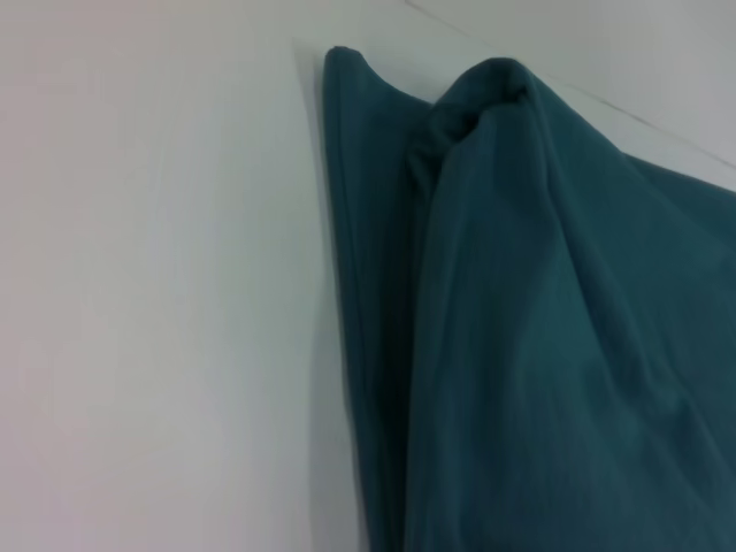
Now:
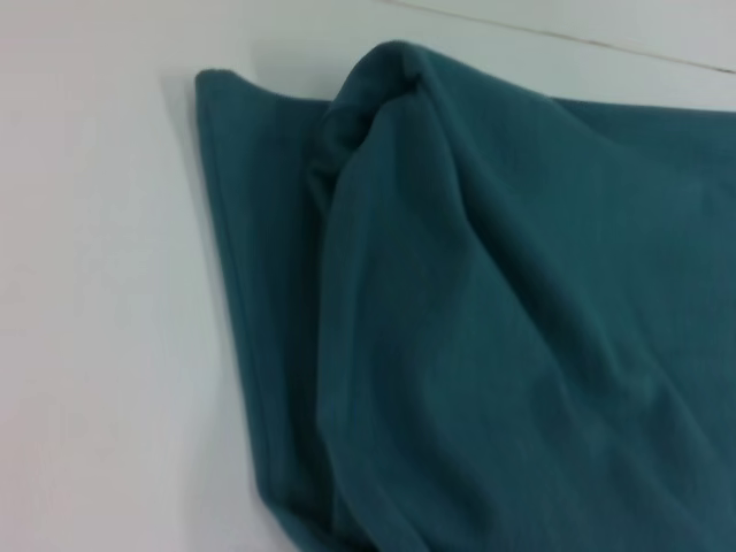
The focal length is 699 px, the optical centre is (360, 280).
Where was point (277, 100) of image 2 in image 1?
[391, 90]
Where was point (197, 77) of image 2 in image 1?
[329, 51]
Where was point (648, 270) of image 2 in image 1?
[673, 305]
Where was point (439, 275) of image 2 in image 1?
[523, 255]
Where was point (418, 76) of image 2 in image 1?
[523, 89]
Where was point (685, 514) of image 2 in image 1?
[698, 511]
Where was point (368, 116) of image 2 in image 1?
[471, 115]
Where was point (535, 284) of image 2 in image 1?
[592, 286]
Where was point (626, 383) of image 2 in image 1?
[655, 390]
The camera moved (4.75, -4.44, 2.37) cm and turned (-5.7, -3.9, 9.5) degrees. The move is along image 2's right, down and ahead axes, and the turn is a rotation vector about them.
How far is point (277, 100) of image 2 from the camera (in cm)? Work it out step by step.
Match in image 1: (391, 90)
Lens distortion: small
Corrected for the turn = (391, 90) rotated by (5.7, 3.9, -9.5) degrees = (402, 6)
Shift in x = 402 − 277 = 125 px
Pixels from centre = 402 − 360 = 42 px
Depth = (focal length × move right − pixels from centre × move ahead) / shift = (699 × 4.75 − 42 × 2.37) / 125 = (3320.25 − 99.54) / 125 = 3220.71 / 125 = 25.8 cm
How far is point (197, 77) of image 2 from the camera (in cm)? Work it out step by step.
Match in image 1: (329, 51)
Lens distortion: small
Corrected for the turn = (329, 51) rotated by (5.7, 3.9, -9.5) degrees = (332, -23)
Shift in x = 332 − 197 = 135 px
Pixels from centre = 332 − 360 = -28 px
Depth = (focal length × move right − pixels from centre × move ahead) / shift = (699 × 4.75 − (-28) × 2.37) / 135 = (3320.25 − (-66.36)) / 135 = 3386.61 / 135 = 25.1 cm
